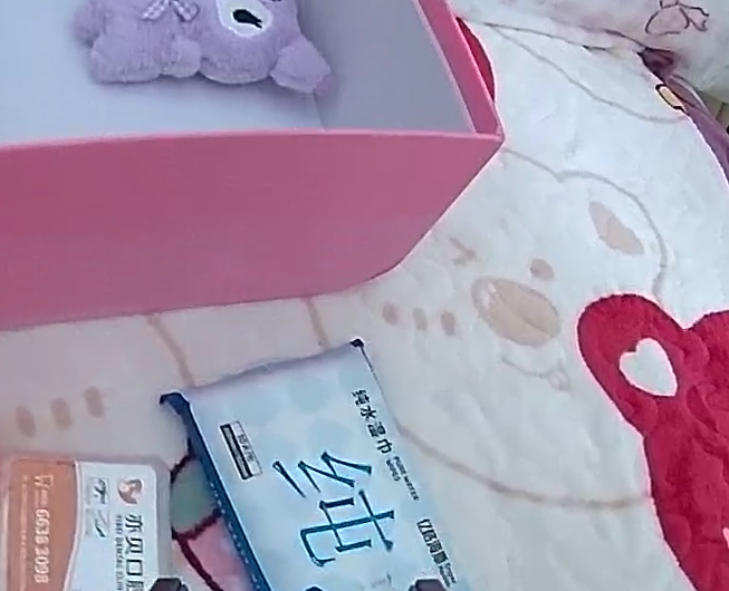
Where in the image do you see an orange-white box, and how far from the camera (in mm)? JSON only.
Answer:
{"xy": [77, 543], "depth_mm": 237}

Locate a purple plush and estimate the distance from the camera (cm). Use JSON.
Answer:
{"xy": [205, 13], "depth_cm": 35.4}

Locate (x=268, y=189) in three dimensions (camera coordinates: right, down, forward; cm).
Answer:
(-2.9, -3.4, 25.8)

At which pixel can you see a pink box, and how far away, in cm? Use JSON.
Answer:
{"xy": [60, 242], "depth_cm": 24.8}

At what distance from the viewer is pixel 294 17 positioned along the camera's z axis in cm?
37.7

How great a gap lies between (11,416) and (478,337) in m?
0.201

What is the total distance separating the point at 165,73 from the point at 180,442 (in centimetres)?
16.7

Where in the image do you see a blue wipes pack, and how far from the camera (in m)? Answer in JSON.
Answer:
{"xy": [323, 521], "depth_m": 0.282}

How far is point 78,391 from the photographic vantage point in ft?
0.952

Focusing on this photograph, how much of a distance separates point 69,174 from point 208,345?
0.116 metres

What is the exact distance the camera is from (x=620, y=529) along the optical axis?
1.145ft

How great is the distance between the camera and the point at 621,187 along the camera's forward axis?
46.3 centimetres

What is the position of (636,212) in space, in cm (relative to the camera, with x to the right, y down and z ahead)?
(15.5, -5.0, 45.9)

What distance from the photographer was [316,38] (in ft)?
1.256

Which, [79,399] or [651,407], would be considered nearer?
[79,399]

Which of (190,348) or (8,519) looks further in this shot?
(190,348)

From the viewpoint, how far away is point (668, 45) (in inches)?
21.46

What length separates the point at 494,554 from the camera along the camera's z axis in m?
0.322

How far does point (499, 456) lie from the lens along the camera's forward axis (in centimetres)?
34.6

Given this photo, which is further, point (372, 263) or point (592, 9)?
point (592, 9)

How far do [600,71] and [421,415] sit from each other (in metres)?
0.294
